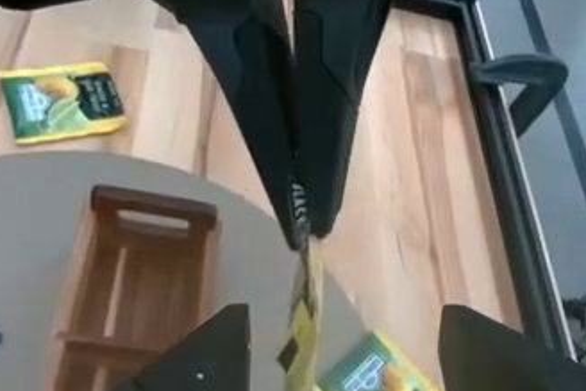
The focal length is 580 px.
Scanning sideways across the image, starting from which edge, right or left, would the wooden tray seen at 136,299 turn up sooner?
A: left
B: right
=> A
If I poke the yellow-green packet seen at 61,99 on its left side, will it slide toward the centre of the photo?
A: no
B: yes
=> B
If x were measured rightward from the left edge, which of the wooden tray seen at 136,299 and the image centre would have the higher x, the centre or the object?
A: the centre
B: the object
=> A
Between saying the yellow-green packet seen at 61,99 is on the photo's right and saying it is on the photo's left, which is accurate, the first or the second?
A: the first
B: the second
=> B
